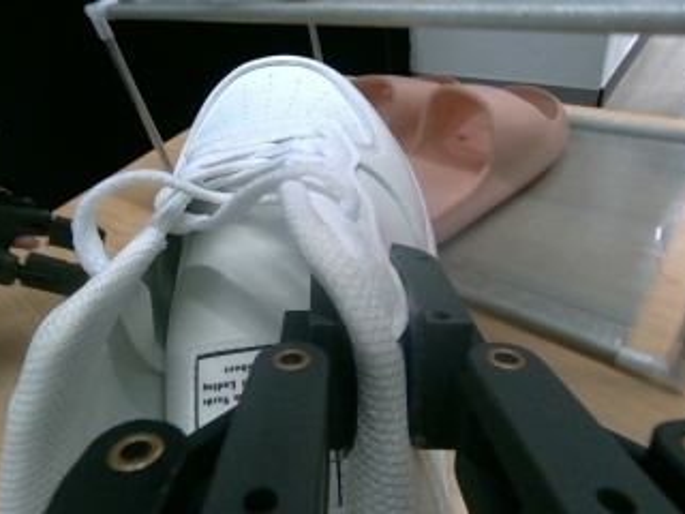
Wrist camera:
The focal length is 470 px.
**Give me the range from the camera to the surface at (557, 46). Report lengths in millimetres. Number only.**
1603

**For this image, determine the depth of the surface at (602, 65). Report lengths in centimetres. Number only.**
155.9

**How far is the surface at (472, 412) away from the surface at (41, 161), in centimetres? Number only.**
121.7

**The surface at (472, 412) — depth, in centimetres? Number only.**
7.1

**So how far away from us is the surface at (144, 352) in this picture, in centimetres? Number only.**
11.4

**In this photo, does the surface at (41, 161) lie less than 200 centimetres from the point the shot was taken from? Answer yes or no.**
Yes

